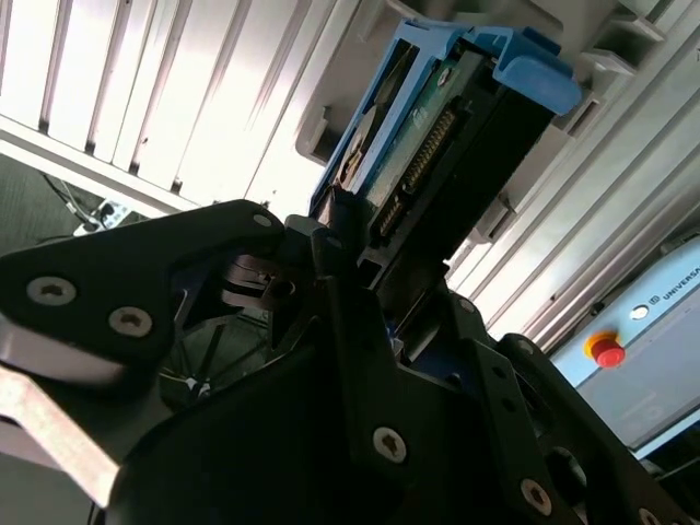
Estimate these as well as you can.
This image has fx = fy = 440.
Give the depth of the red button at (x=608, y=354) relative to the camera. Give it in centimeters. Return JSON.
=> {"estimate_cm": 43.3}
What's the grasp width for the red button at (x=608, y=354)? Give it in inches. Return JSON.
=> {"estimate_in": 1.2}
